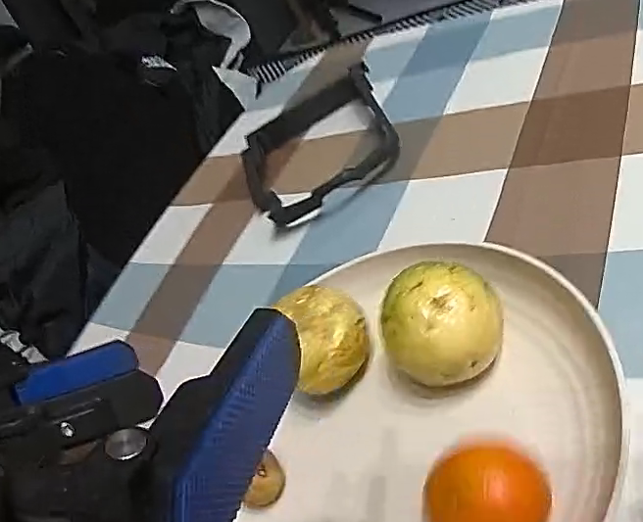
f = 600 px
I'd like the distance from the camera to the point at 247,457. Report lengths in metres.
approximately 0.102 metres
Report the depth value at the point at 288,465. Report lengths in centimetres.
approximately 26.4 centimetres
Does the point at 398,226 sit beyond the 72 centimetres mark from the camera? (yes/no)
no
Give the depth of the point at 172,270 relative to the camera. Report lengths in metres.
approximately 0.458 metres
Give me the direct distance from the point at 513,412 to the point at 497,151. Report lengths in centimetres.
approximately 17.4 centimetres
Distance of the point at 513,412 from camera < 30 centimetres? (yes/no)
yes
